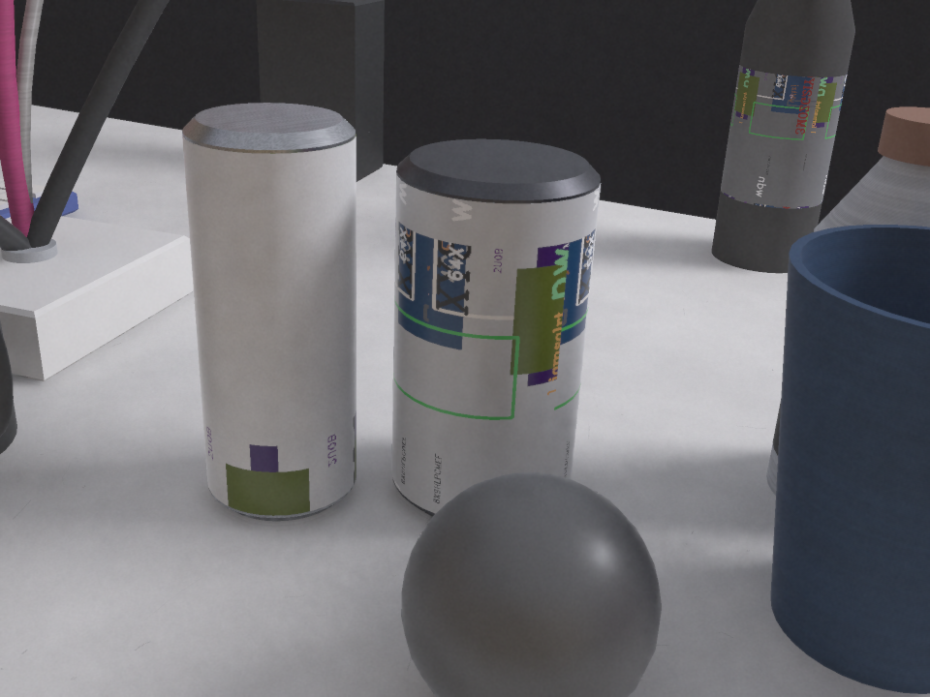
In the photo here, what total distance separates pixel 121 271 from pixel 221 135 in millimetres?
201

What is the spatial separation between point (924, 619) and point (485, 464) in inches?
5.39

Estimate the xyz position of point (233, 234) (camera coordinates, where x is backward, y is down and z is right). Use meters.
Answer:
(-0.302, -0.034, -0.069)

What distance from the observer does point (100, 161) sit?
773mm

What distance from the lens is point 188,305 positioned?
52.0 centimetres

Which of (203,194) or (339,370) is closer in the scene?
(203,194)

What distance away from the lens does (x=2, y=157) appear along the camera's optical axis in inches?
18.64

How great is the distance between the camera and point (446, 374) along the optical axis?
32.4 cm

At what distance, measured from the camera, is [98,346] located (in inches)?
18.27

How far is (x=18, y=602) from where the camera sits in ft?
0.996

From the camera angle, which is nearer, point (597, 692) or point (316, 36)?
point (597, 692)

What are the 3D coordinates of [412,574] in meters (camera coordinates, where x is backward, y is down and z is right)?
(-0.251, 0.056, -0.013)

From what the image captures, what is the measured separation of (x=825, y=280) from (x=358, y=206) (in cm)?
43.8

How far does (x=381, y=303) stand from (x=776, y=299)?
22.0 centimetres

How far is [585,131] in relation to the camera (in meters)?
1.060

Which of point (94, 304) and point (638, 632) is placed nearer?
point (638, 632)

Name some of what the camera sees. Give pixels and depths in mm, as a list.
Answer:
- ball (531, 593): 230 mm

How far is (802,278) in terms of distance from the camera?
0.859 feet
